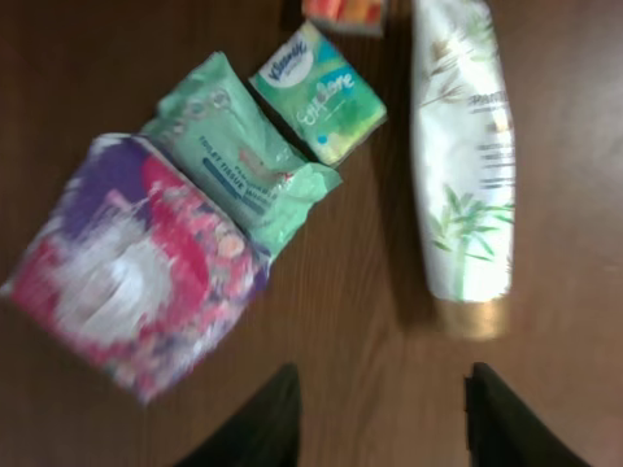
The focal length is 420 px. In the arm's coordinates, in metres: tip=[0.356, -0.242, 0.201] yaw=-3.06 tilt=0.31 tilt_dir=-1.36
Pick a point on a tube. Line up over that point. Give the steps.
Tube: pixel (462, 121)
Going straight down, the gripper lands at: (389, 245)
Offset right in the image ≈ 0.042 m
Offset up in the image ≈ 0.080 m
Image right, in the arm's axes = (cos(yaw), sin(yaw)) = (cos(-3.06), sin(-3.06)) = (-0.997, -0.082)
Image up, in the arm's axes = (-sin(yaw), cos(yaw)) = (0.082, -0.997)
Move = offset right · image right + offset up · image up = 0.042 · (-0.997, -0.082) + 0.080 · (0.082, -0.997) = (-0.035, -0.083) m
New position = tip + move = (0.356, -0.242) + (-0.035, -0.083) = (0.321, -0.325) m
Distance to move = √((-0.035)² + (-0.083)²) = 0.090 m
Lined up before the move (within 0.02 m)? 0.090 ≥ 0.02, so no
